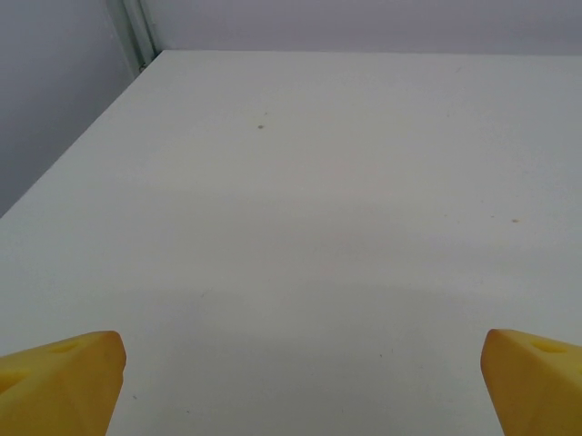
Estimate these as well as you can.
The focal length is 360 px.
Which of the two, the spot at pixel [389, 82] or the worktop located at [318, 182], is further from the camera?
spot at pixel [389, 82]
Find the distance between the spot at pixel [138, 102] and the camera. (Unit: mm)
317
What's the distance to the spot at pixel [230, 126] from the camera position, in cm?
28.7
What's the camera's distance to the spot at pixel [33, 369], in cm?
7.2
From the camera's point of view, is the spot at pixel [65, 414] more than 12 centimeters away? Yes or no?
no
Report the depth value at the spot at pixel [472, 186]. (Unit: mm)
234
